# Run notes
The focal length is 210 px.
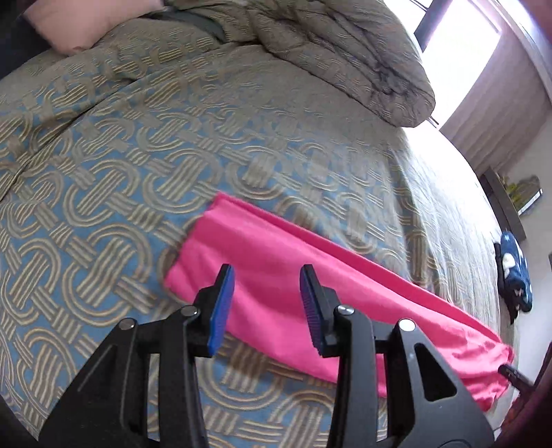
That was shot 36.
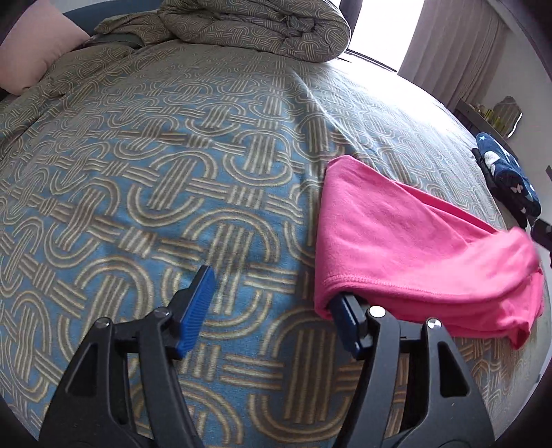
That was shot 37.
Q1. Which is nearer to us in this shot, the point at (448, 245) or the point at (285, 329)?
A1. point at (285, 329)

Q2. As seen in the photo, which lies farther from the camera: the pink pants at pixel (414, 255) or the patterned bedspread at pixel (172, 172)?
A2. patterned bedspread

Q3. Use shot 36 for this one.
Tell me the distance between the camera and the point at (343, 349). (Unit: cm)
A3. 6.3

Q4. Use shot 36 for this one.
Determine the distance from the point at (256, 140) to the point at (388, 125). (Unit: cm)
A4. 46.0

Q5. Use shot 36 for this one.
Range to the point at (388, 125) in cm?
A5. 49.1

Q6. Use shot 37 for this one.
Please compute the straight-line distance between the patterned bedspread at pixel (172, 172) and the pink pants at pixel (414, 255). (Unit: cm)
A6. 20.4

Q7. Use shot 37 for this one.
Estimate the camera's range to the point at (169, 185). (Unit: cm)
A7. 15.6

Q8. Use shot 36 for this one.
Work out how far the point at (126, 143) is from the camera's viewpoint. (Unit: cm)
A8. 19.2

